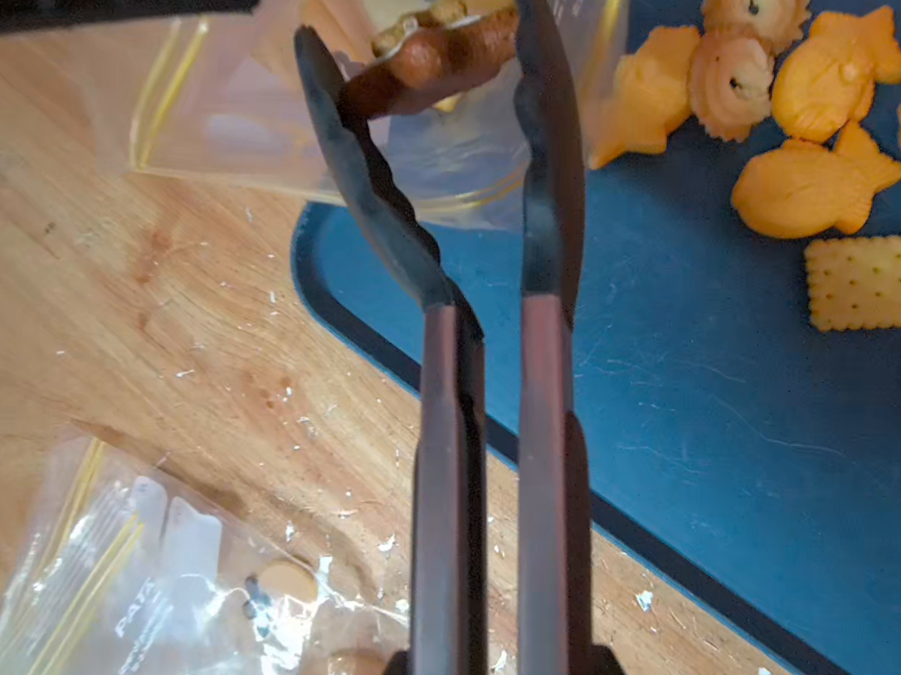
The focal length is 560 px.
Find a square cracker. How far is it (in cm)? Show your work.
Pixel: (871, 278)
Edges: (872, 237), (877, 328)
Apparent size = sqrt((877 - 872)^2 + (328 - 237)^2) = 91 px
Real size ≈ 3.3 cm
Distance from the camera = focal length * real size / apparent size = 560 * 3.3 / 91 = 20.3 cm
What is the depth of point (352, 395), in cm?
25.0
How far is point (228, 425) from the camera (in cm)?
25.6
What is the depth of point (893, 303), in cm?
21.2
